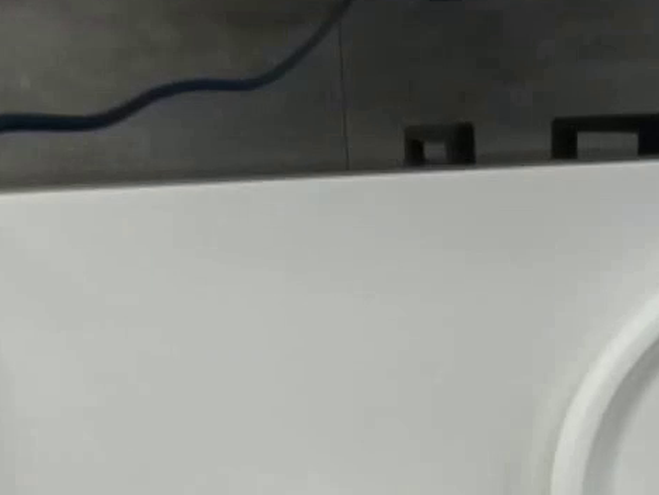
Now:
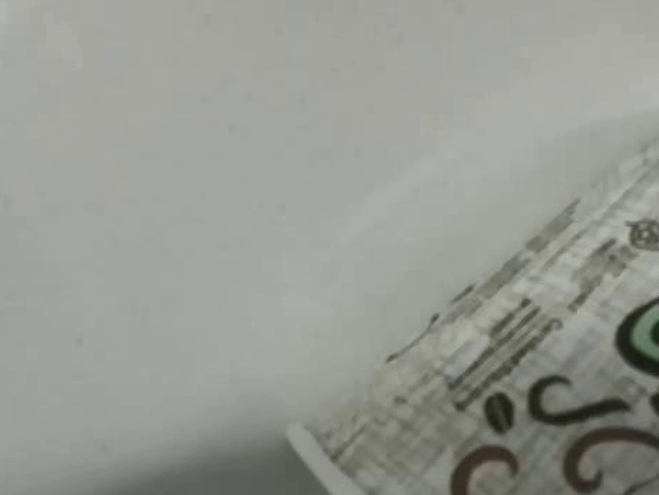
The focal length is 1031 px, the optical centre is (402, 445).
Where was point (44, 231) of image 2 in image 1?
out of view
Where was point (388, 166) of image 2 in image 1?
out of view
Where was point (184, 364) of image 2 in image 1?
out of view
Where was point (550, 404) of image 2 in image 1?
out of view
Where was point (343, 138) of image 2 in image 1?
out of view
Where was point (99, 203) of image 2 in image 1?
out of view
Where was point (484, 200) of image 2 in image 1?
out of view
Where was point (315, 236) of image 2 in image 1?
out of view
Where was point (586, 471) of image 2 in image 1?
out of view
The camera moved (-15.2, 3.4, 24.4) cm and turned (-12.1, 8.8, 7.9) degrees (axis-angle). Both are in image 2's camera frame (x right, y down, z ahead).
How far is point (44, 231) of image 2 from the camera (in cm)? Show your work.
Match in image 1: out of view, so can't triangulate
Depth ≈ 19.5 cm
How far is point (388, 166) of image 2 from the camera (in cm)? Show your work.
Match in image 1: out of view, so can't triangulate
Depth ≈ 21.0 cm
